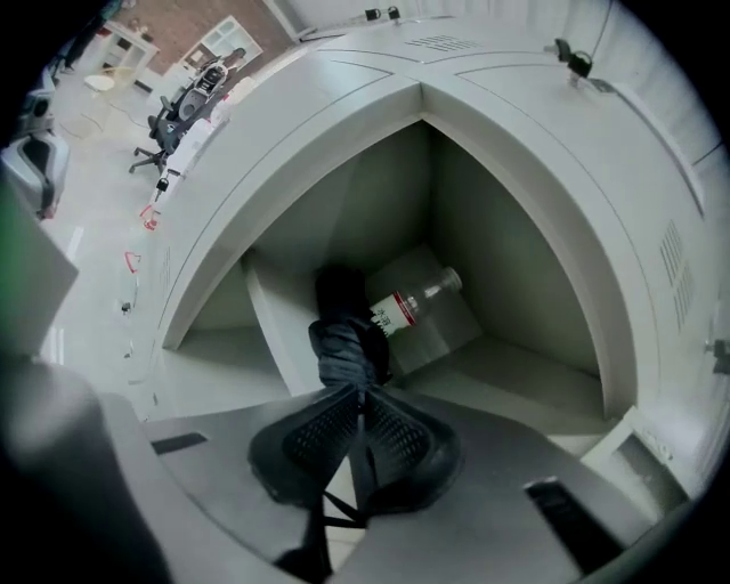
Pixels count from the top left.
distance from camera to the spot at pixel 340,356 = 156 millimetres
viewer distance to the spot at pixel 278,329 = 152 millimetres
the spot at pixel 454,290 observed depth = 247 millimetres
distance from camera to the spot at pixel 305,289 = 242 millimetres
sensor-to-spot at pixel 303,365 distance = 155 millimetres
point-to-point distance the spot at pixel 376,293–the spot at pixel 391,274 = 63 millimetres
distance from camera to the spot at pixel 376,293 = 444 millimetres
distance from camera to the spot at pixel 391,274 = 439 millimetres
